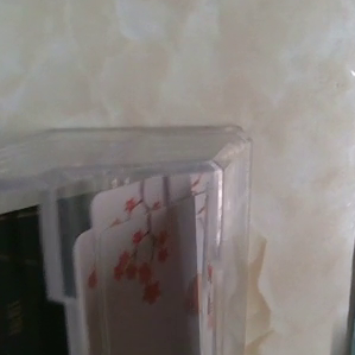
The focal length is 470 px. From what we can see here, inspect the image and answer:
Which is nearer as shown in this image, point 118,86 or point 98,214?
point 98,214

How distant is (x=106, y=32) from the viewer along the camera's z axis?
0.14 m

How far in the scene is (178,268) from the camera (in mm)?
116

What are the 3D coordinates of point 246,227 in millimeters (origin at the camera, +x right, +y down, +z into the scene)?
(22, 16, 149)

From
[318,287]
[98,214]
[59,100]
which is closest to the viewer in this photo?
[98,214]

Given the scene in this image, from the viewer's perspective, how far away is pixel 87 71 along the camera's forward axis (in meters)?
0.14

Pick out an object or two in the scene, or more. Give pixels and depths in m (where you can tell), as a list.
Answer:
- blossom-printed card (144, 274): 0.110 m
- tray (68, 174)

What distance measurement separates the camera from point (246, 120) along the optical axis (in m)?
0.14

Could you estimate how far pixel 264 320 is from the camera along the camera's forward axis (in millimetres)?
160

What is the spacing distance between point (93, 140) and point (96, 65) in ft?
0.07

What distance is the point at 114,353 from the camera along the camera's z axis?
4.35 inches

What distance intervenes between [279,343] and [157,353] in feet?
0.21

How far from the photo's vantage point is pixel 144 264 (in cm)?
11.0

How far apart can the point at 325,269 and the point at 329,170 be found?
0.116 feet

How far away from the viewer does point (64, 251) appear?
3.99 inches

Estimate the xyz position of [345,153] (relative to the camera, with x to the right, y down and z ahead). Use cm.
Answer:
(5.4, -0.8, 14.9)

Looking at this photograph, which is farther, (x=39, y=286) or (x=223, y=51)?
(x=223, y=51)

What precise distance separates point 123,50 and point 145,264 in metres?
0.06
